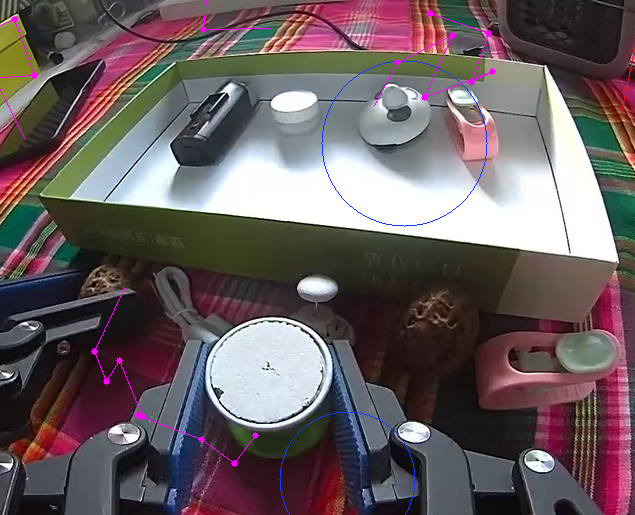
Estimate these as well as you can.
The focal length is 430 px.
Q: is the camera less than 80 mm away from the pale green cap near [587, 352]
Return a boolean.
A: false
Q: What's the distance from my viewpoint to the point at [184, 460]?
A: around 78 mm
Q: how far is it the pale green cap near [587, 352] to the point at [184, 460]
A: around 116 mm
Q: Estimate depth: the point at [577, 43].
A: around 244 mm
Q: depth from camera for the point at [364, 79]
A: around 238 mm
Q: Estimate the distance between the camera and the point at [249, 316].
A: around 160 mm
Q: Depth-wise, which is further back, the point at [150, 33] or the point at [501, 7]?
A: the point at [150, 33]
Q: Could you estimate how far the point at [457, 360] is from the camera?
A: around 120 mm
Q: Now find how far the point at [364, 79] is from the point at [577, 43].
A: around 176 mm
